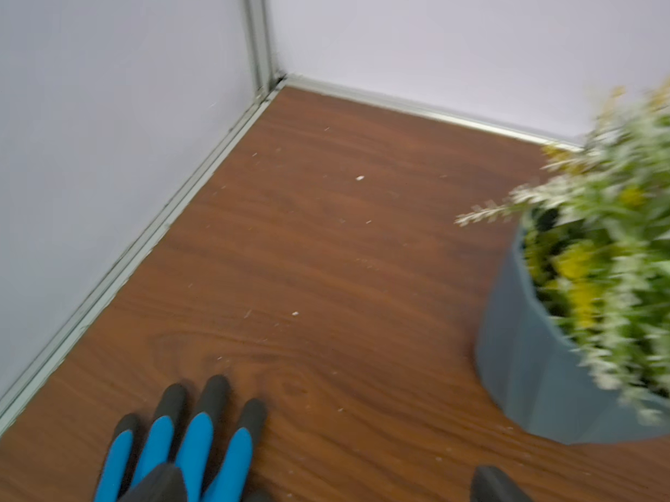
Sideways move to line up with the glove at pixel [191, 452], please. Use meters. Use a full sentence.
The lateral move that lines the hand up with the glove at pixel [191, 452] is 0.084 meters left.
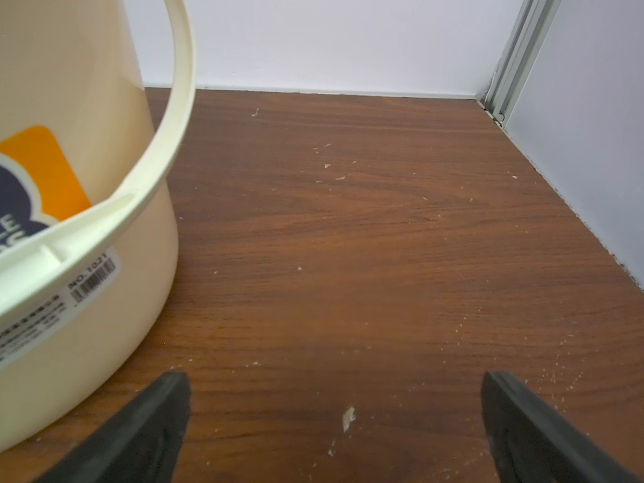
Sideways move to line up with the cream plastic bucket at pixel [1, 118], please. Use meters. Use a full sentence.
The lateral move that lines the hand up with the cream plastic bucket at pixel [1, 118] is 0.088 meters left.
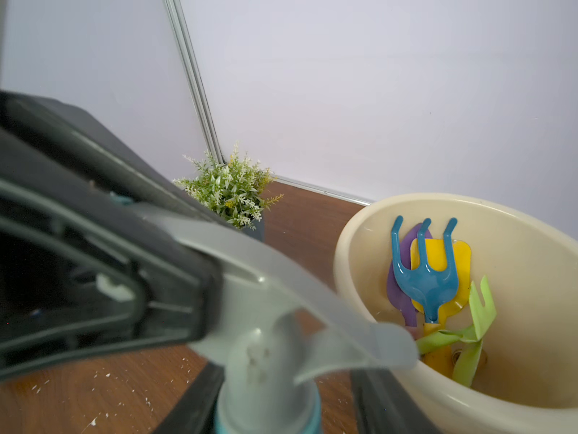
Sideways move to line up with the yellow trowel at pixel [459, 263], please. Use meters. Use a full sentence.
The lateral move that lines the hand up with the yellow trowel at pixel [459, 263] is 0.203 meters right.
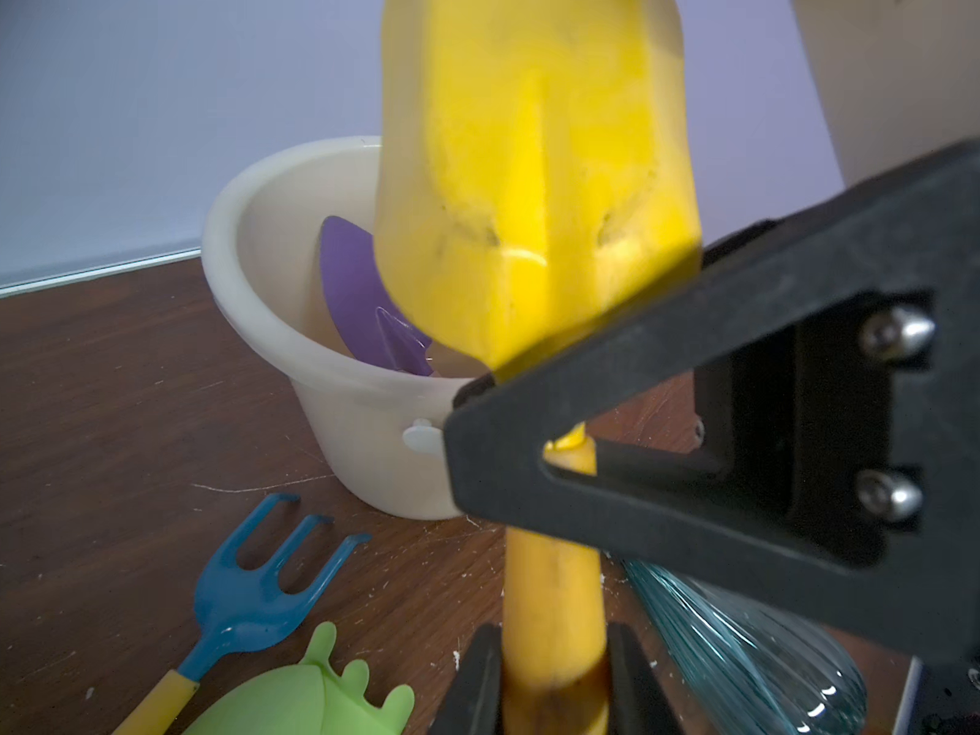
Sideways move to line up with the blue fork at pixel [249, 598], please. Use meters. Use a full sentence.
The lateral move that lines the hand up with the blue fork at pixel [249, 598] is 0.181 meters left.
